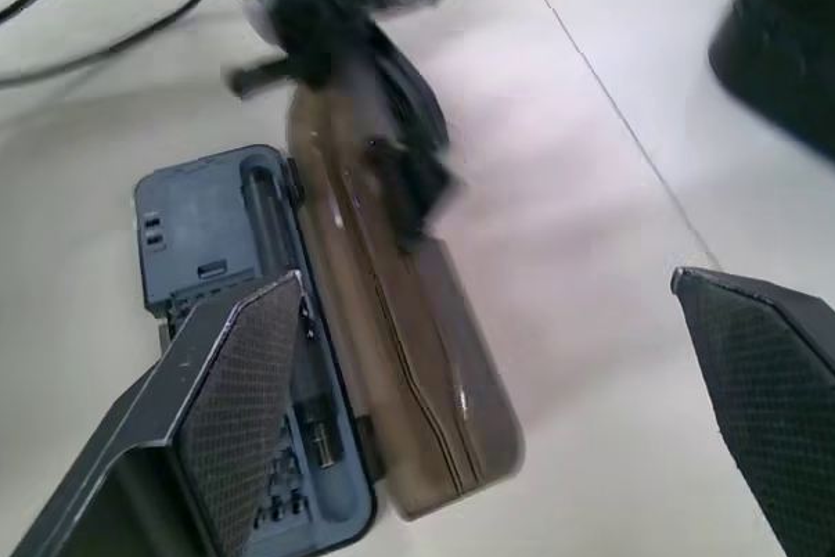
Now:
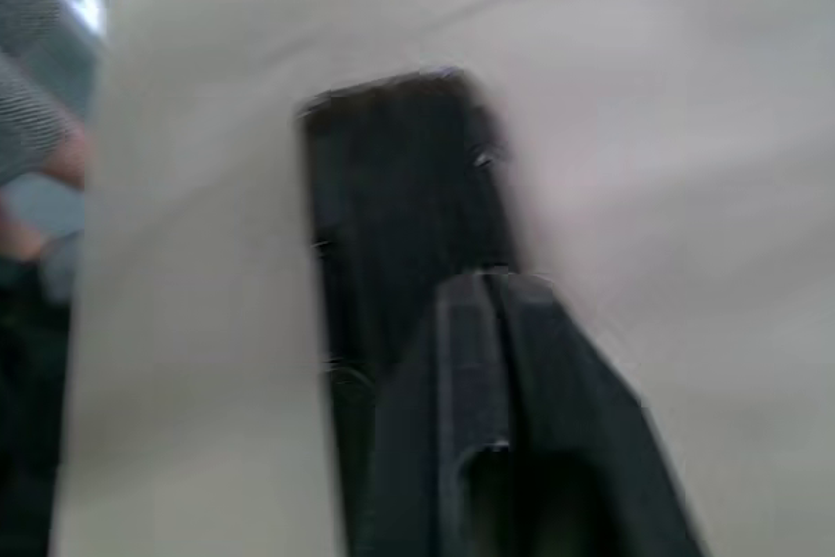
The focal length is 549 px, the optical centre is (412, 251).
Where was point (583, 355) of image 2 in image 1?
on the gripper
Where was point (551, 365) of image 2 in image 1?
on the gripper
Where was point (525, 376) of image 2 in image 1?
on the gripper
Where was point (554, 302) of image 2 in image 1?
on the gripper
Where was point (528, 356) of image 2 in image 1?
on the gripper
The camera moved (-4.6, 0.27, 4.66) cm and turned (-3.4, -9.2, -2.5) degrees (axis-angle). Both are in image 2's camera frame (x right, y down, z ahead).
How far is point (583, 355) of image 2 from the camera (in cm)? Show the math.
Same point in image 1: it moves with the camera, so can't triangulate
Depth: about 6.6 cm
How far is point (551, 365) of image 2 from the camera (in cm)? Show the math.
Same point in image 1: it moves with the camera, so can't triangulate
Depth: about 6.5 cm
